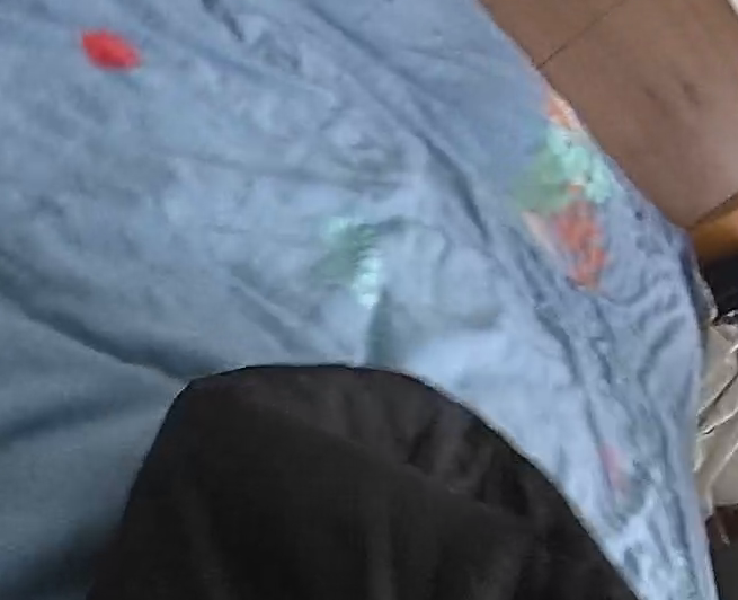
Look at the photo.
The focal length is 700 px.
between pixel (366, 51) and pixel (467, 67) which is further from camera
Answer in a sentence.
Between pixel (366, 51) and pixel (467, 67), the greater distance from the camera belongs to pixel (467, 67).
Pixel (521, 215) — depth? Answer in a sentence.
From where the picture was taken, pixel (521, 215) is about 80.9cm away.
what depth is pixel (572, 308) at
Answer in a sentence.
Looking through the camera, pixel (572, 308) is about 78.3cm away.
